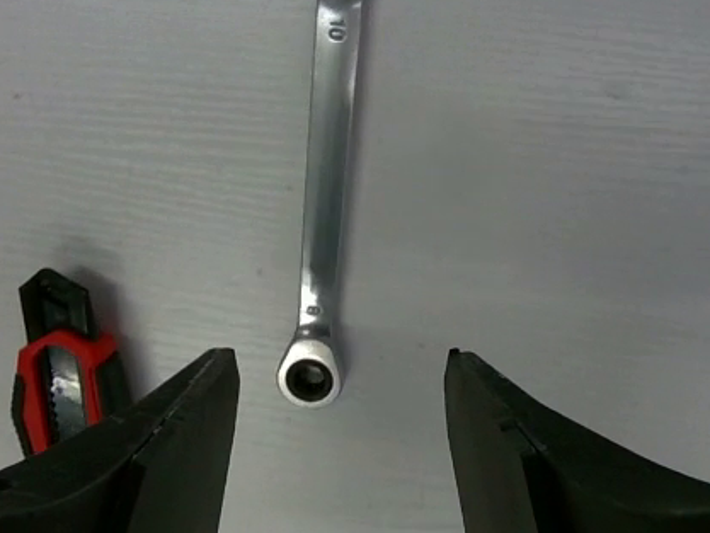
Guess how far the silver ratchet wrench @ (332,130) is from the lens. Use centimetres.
about 16.9 cm
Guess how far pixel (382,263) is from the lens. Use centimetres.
about 18.1 cm
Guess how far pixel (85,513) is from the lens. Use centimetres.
about 6.4 cm
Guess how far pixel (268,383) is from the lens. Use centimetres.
about 19.4 cm
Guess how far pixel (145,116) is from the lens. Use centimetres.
about 17.3 cm
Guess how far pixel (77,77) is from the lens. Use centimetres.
about 17.1 cm
